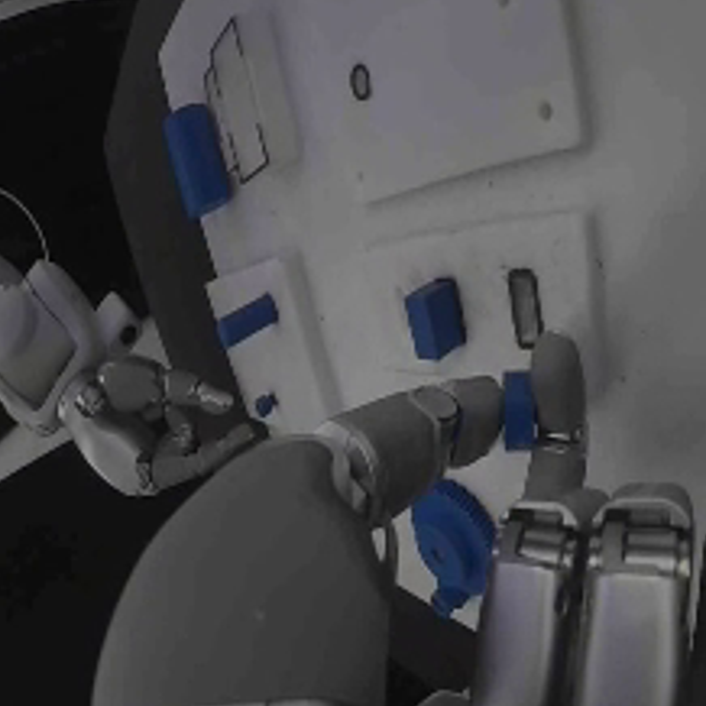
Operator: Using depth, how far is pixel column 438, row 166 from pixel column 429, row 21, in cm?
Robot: ~4.2 cm
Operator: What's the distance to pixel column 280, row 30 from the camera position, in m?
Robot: ~0.219 m
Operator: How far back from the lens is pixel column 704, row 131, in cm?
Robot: ~8.9 cm
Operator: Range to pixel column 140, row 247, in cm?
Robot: ~61.7 cm
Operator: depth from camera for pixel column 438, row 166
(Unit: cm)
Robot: ~15.7 cm
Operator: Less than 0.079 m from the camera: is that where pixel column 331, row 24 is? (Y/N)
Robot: N
